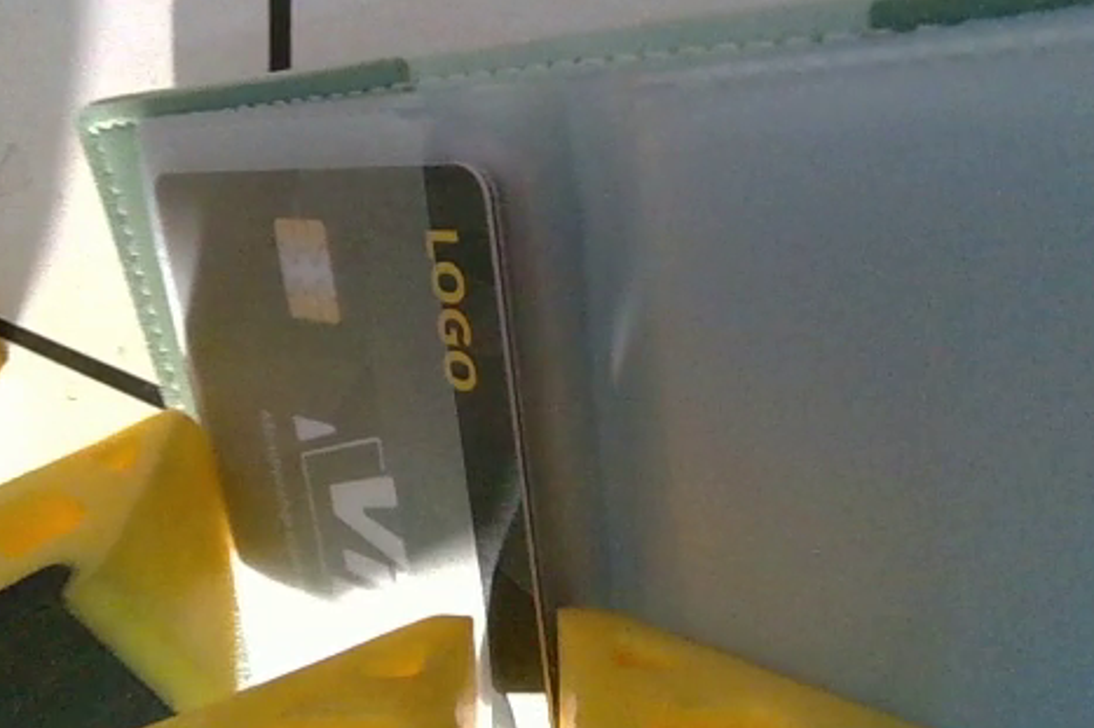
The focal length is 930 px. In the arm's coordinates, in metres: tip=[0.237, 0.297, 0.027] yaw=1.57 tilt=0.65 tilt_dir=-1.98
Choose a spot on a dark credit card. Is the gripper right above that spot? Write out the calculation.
Dark credit card: pixel (354, 382)
Going straight down, the gripper lands at: (532, 642)
Gap right in the picture: about -0.020 m
Gap up in the picture: about 0.026 m
Picture right, in the arm's axes = (cos(yaw), sin(yaw)) = (cos(1.57), sin(1.57)) = (0.001, 1.000)
Picture up, in the arm's axes = (-sin(yaw), cos(yaw)) = (-1.000, 0.001)
Move = gap right * picture right + gap up * picture up = -0.020 * (0.001, 1.000) + 0.026 * (-1.000, 0.001) = (-0.026, -0.020) m
Target = tip + move = (0.237, 0.297) + (-0.026, -0.020) = (0.211, 0.277) m
Distance to move = sqrt((-0.026)^2 + (-0.020)^2) = 0.033 m
Lined up (within 0.02 m)? 0.033 >= 0.02, so no
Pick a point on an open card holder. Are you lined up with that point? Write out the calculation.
Open card holder: pixel (867, 406)
Going straight down, the gripper lands at: (532, 642)
Gap right in the picture: about 0.032 m
Gap up in the picture: about 0.031 m
Picture right, in the arm's axes = (cos(yaw), sin(yaw)) = (cos(1.57), sin(1.57)) = (0.001, 1.000)
Picture up, in the arm's axes = (-sin(yaw), cos(yaw)) = (-1.000, 0.001)
Move = gap right * picture right + gap up * picture up = 0.032 * (0.001, 1.000) + 0.031 * (-1.000, 0.001) = (-0.031, 0.032) m
Target = tip + move = (0.237, 0.297) + (-0.031, 0.032) = (0.206, 0.329) m
Distance to move = sqrt((-0.031)^2 + 0.032^2) = 0.045 m
Lined up (within 0.02 m)? 0.045 >= 0.02, so no
